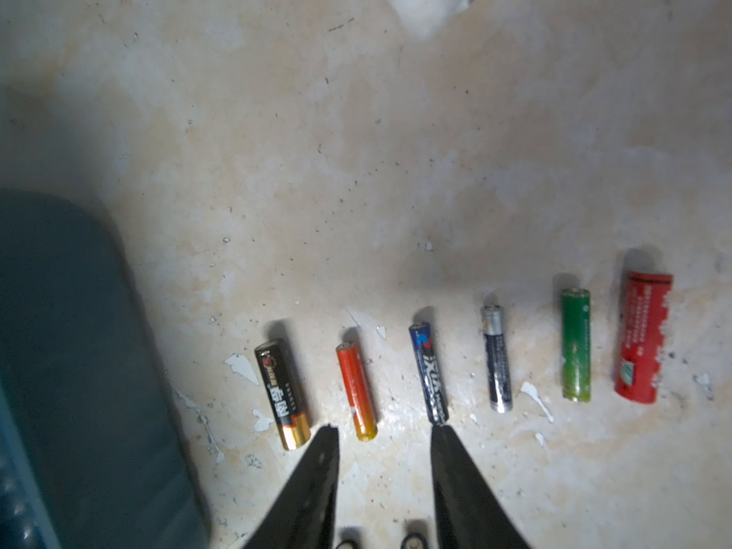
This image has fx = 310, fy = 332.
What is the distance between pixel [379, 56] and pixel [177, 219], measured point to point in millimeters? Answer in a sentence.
A straight line from pixel [379, 56] to pixel [177, 219] would be 124 mm long.
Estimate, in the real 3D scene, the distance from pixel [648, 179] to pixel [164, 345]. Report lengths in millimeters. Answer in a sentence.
A straight line from pixel [648, 179] to pixel [164, 345] would be 239 mm long.
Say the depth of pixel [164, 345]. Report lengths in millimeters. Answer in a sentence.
In this image, the depth of pixel [164, 345] is roughly 172 mm.
